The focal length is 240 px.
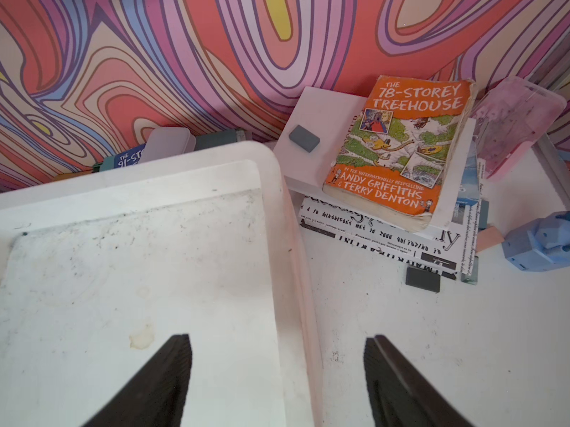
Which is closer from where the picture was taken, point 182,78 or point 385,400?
point 385,400

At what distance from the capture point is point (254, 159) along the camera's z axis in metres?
0.164

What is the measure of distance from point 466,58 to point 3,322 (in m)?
0.668

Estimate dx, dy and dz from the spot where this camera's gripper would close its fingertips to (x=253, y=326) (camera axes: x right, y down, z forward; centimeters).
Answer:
(-2.0, 2.0, 6.4)

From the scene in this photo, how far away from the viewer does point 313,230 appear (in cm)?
42.6

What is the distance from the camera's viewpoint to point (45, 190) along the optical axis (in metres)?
0.184

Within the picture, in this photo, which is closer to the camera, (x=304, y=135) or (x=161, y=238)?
(x=161, y=238)

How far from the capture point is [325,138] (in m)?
0.378

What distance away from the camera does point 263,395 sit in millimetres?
145

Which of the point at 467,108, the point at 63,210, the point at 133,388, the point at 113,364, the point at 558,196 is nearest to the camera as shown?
the point at 133,388

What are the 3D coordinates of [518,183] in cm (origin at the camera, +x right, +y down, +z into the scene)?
(38.6, -4.7, 40.1)

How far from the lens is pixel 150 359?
0.079 metres

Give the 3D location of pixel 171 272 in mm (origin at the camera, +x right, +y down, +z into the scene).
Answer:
(-87, 42, 181)

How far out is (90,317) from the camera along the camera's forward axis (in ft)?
0.590

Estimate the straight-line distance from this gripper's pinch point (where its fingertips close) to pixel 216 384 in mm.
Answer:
87

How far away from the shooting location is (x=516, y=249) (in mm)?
344

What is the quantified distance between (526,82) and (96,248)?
69.3 cm

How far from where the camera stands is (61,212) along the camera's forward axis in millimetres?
196

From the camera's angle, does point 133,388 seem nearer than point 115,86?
Yes

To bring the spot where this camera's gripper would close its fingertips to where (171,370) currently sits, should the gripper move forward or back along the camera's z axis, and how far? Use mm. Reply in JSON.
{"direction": "back", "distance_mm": 17}

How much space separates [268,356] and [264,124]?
0.433 meters

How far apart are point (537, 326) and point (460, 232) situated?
0.149m

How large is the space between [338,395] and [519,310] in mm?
277

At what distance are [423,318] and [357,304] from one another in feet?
0.307

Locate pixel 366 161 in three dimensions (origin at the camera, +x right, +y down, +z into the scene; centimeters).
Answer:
(10.8, -6.5, 31.9)

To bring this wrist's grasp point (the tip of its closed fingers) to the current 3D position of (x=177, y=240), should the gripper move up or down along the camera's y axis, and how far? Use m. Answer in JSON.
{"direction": "up", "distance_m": 0.031}

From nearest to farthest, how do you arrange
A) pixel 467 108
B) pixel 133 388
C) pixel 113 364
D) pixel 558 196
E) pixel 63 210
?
pixel 133 388, pixel 113 364, pixel 63 210, pixel 467 108, pixel 558 196
